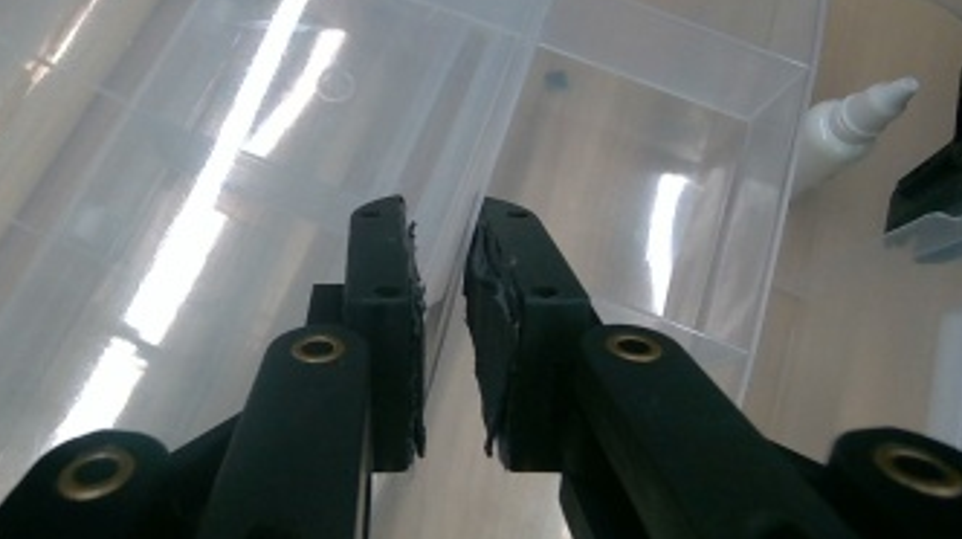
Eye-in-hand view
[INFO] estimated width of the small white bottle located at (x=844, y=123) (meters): 0.026
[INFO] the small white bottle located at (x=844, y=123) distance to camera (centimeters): 26.0
